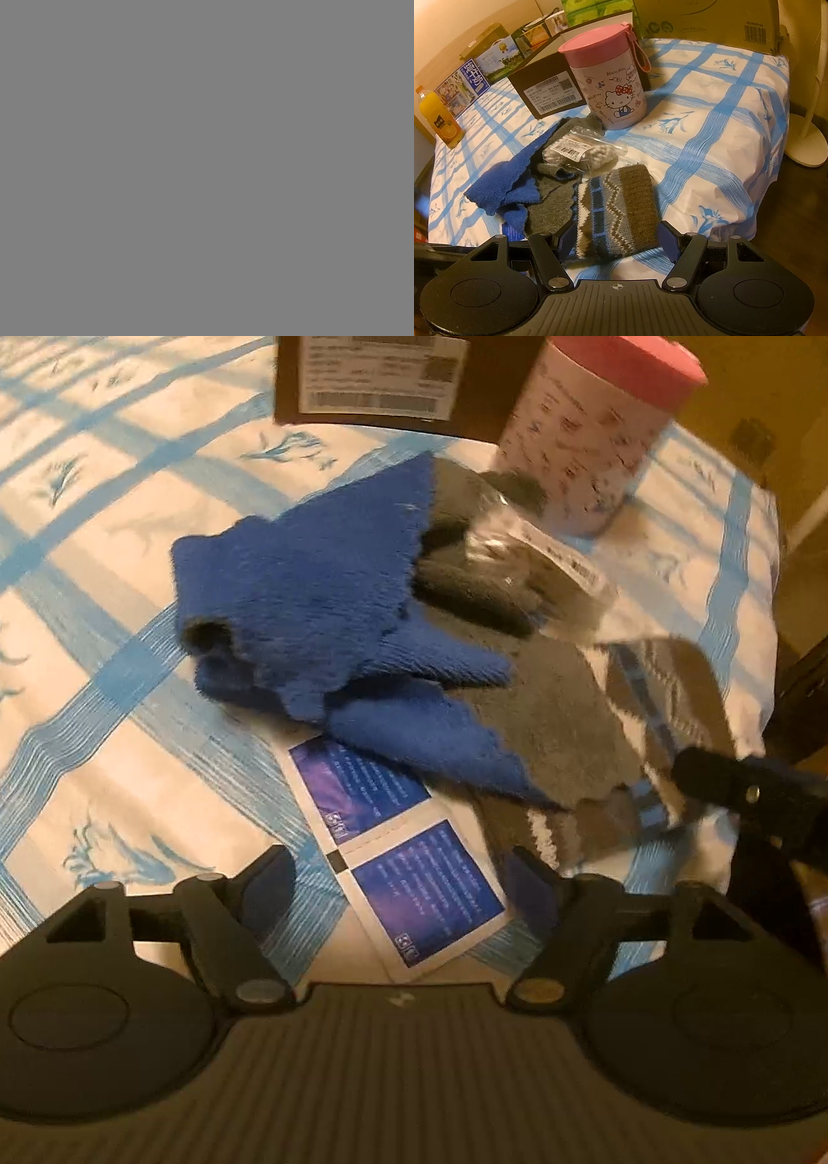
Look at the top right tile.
As for the spot at (540, 214) and the brown labelled box at (548, 95), the farther away is the brown labelled box at (548, 95).
Along the camera's viewing axis, the spot at (508, 152) is 351 mm out.
The depth of the spot at (528, 67) is 296 mm.
Of the spot at (710, 205) and the pink-lidded cup at (609, 79), the lower depth value goes to the spot at (710, 205).
